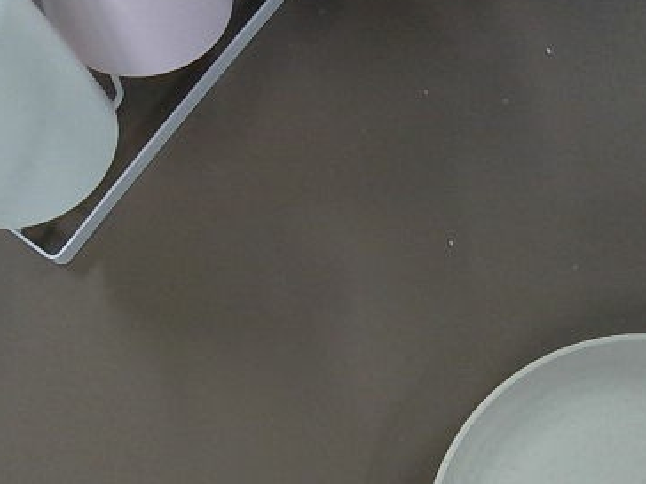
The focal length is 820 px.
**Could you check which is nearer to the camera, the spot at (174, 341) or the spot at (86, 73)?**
The spot at (86, 73)

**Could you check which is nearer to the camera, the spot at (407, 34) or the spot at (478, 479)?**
The spot at (478, 479)

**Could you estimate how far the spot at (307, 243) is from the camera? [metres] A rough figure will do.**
0.40m

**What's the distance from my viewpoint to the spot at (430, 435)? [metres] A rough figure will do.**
0.38m

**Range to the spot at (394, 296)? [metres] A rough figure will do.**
0.40m

